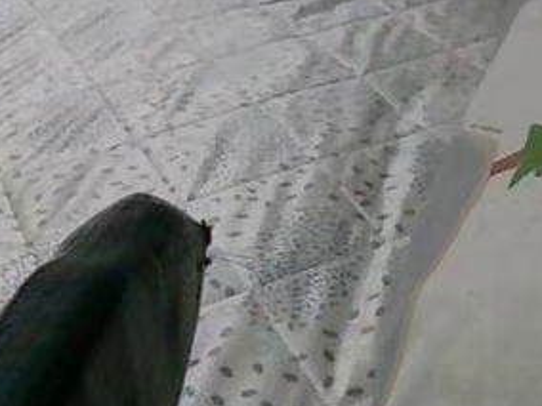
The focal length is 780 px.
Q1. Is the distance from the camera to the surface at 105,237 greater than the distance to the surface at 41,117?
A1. no

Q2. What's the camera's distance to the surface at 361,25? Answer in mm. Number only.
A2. 751

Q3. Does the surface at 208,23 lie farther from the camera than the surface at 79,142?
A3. yes

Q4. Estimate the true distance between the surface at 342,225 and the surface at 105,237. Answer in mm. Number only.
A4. 428

